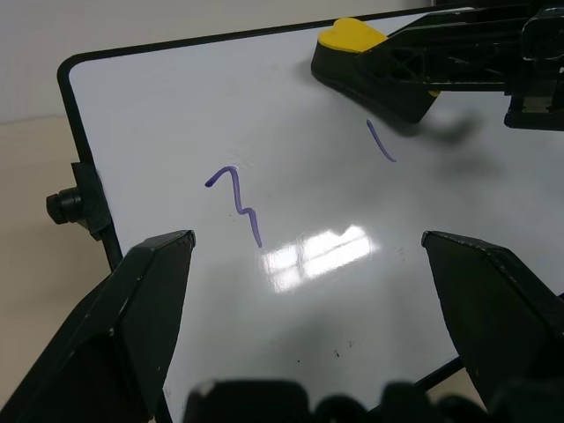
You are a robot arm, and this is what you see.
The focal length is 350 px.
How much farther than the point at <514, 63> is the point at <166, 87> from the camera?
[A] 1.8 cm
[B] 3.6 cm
B

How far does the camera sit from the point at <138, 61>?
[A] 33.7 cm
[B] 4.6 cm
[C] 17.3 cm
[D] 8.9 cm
C

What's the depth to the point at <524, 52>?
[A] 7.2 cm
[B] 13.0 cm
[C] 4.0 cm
B

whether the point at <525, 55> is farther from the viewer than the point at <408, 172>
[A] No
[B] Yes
A

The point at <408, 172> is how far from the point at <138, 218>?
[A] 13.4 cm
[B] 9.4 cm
A

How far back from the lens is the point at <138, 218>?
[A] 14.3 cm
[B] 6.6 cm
A

